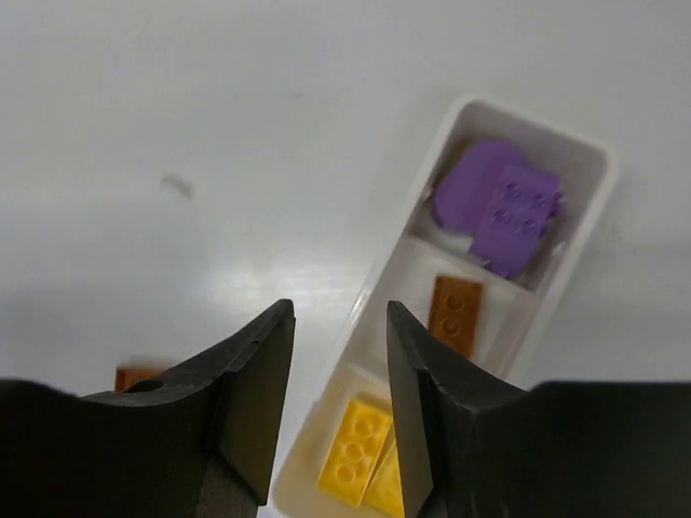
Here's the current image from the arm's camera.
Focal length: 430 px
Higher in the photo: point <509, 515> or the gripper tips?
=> The gripper tips are higher in the photo.
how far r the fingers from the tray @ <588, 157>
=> I estimate 7.1 inches.
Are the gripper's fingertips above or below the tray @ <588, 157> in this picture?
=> In the picture, the gripper's fingertips are below the tray @ <588, 157>.
